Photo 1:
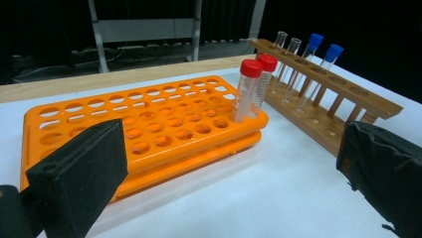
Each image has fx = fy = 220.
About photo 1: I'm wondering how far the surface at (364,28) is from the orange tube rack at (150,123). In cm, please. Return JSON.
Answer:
{"estimate_cm": 113.7}
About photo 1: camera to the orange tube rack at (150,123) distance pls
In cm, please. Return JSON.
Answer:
{"estimate_cm": 22.8}
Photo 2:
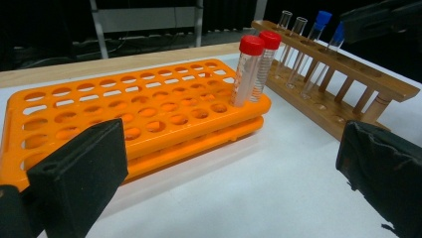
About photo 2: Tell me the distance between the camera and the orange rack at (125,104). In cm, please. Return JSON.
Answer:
{"estimate_cm": 21.6}
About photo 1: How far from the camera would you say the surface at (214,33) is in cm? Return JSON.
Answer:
{"estimate_cm": 242.0}
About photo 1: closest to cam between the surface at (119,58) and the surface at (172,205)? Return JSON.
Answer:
{"estimate": "surface at (172,205)"}
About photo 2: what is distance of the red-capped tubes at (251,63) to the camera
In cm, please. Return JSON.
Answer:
{"estimate_cm": 19.4}
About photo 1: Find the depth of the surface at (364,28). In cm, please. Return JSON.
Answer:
{"estimate_cm": 96.7}
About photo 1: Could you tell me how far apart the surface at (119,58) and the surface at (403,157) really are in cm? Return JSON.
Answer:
{"estimate_cm": 208.1}
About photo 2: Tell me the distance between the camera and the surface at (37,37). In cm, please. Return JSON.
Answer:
{"estimate_cm": 143.7}
